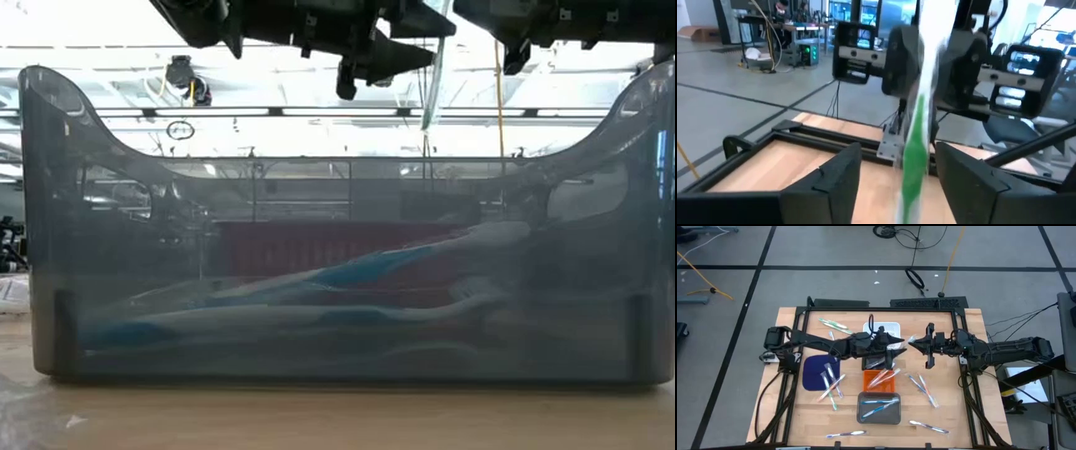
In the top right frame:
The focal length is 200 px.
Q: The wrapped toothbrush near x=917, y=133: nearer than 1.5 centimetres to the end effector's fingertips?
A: No
